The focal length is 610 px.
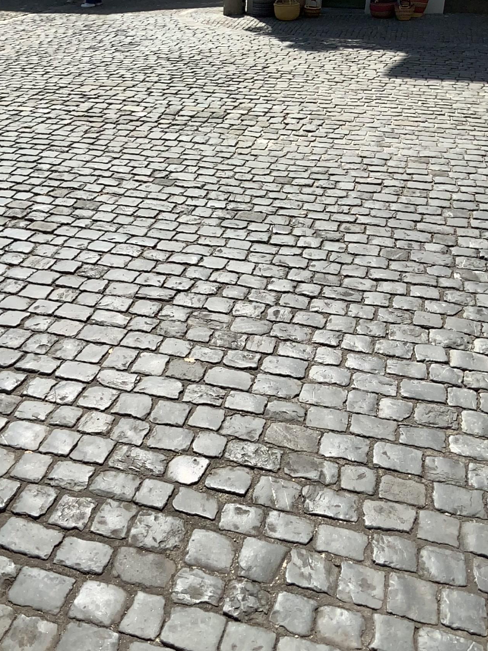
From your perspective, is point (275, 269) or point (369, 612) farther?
point (275, 269)

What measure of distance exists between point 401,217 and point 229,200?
3.47ft

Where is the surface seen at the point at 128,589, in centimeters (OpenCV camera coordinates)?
(-32, 72, 167)

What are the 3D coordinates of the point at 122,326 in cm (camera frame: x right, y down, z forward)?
(-54, 1, 270)

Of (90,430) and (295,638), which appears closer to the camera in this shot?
(295,638)

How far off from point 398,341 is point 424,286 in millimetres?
515

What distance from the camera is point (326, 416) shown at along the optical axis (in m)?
2.25

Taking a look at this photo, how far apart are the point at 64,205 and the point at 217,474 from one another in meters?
2.40

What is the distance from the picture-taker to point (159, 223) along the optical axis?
3.59 metres

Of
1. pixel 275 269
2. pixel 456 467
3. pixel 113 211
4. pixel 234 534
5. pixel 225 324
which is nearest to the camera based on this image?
pixel 234 534

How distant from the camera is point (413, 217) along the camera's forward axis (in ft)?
12.1

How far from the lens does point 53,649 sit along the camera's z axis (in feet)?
5.02

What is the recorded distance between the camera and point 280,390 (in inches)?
93.5

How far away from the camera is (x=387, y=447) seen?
6.96 feet

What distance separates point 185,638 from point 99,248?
2.23 m

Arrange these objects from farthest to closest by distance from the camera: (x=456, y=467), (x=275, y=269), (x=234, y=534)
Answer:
(x=275, y=269) → (x=456, y=467) → (x=234, y=534)

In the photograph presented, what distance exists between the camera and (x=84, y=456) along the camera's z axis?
6.79 feet

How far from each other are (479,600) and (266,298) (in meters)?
1.62

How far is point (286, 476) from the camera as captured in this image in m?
2.02

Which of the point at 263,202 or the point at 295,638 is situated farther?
the point at 263,202

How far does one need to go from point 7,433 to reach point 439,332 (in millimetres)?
1804

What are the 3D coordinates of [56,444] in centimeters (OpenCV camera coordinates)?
(-65, 41, 211)

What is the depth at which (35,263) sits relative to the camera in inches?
126
